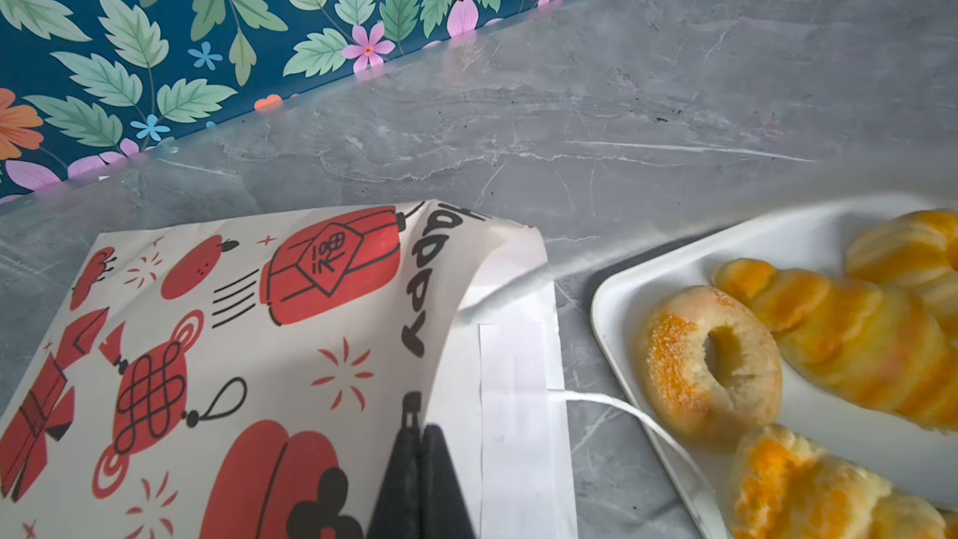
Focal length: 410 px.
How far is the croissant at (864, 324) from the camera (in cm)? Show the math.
Actual size ≈ 6.9 cm
Edges: (841, 397), (878, 285)
Apparent size = sqrt((878 - 841)^2 + (397 - 285)^2) = 118 px
Distance = focal length * actual size / apparent size = 410 * 6.9 / 118 = 24.0 cm
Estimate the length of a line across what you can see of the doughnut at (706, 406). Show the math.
Actual size ≈ 9.1 cm
Edges: (651, 405), (767, 328)
Apparent size = sqrt((767 - 651)^2 + (405 - 328)^2) = 139 px
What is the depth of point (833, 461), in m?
0.194
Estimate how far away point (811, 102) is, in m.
0.391
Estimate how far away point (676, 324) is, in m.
0.265
